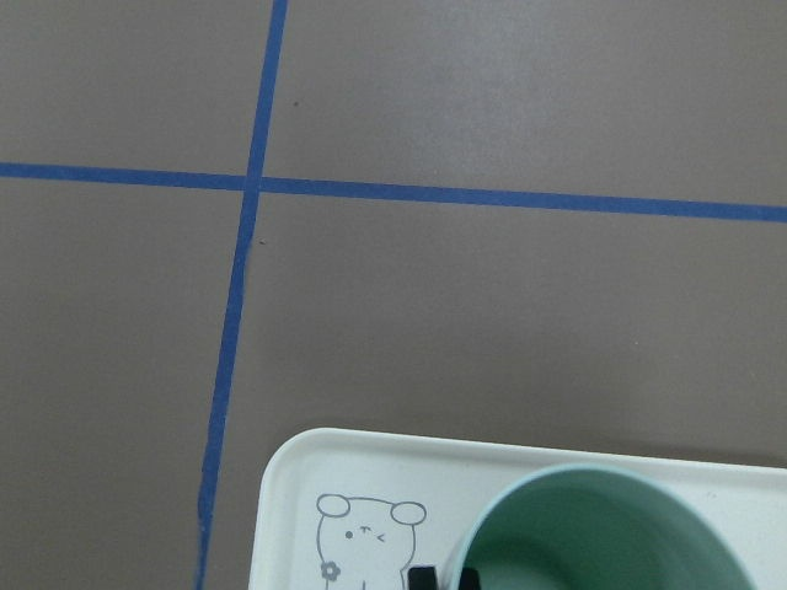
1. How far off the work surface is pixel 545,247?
0 mm.
